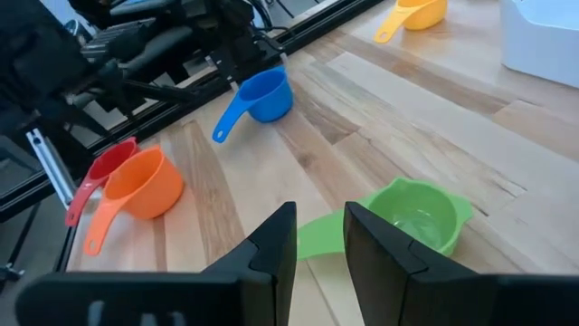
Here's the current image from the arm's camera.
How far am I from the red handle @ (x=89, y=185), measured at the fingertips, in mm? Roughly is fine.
Approximately 428 mm.
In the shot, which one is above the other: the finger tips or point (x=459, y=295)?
The finger tips.
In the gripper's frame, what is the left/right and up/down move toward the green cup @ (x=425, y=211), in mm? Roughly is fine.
92 mm right; 58 mm down.
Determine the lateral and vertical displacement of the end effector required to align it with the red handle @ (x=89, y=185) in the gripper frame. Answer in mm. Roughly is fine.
303 mm left; 115 mm down.
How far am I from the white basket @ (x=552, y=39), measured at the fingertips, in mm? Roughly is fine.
Approximately 300 mm.
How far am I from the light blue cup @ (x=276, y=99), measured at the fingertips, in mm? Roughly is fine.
Approximately 314 mm.
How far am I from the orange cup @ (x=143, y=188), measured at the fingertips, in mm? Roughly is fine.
Approximately 288 mm.
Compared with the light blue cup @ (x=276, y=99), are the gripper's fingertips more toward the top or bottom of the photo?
Bottom.
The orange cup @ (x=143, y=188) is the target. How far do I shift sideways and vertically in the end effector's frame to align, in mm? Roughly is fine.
183 mm left; 85 mm down.
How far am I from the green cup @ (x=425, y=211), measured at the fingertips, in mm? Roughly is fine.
Approximately 152 mm.
